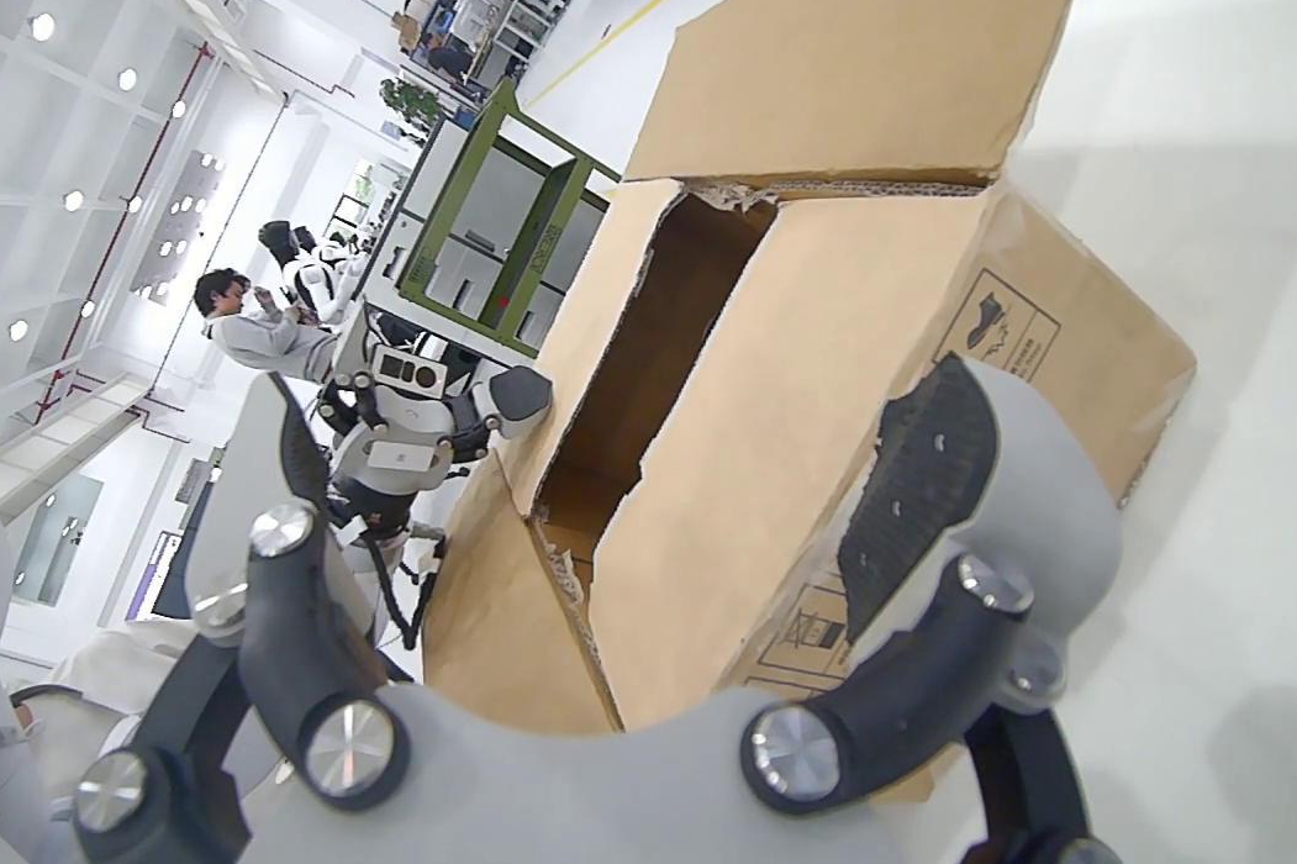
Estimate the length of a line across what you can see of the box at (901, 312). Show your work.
True span ≈ 33.1 cm
Opposite edges: (622, 184), (1160, 431)
Apparent span = √((1160 − 622)² + (431 − 184)²) = 592 px
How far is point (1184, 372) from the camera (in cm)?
22.1
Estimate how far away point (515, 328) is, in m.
1.86
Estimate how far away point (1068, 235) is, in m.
0.18
